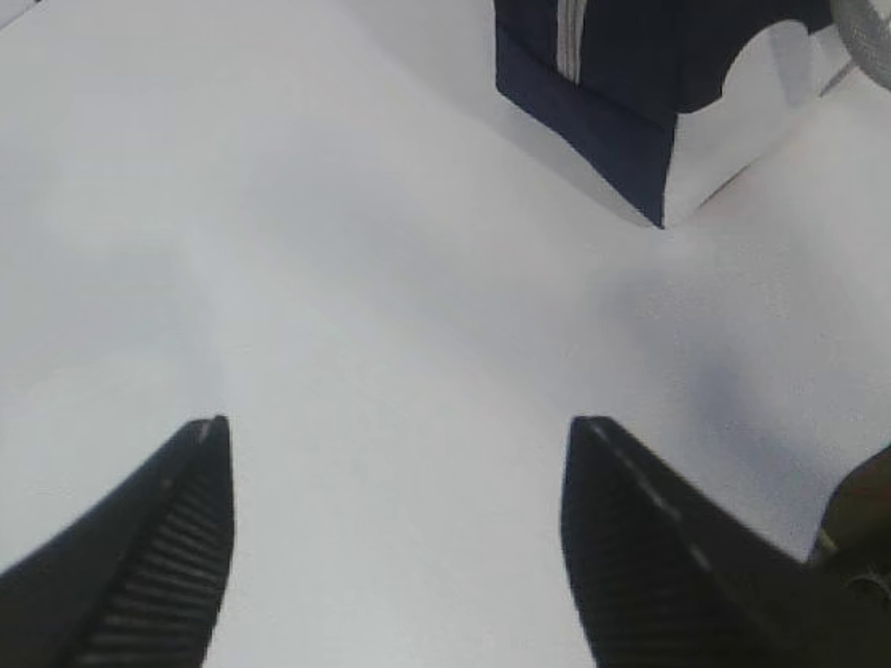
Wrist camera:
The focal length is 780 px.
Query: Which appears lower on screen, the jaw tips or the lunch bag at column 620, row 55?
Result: In the picture, the jaw tips appear lower than the lunch bag at column 620, row 55.
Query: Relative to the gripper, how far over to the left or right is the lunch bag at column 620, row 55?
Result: Around 0.098m to the right.
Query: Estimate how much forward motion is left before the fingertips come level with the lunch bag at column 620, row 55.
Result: The lunch bag at column 620, row 55 is 0.251m ahead.
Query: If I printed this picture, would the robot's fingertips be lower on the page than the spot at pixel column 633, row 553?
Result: No.
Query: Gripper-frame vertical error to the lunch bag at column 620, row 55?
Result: Nudge it 0.041m up.
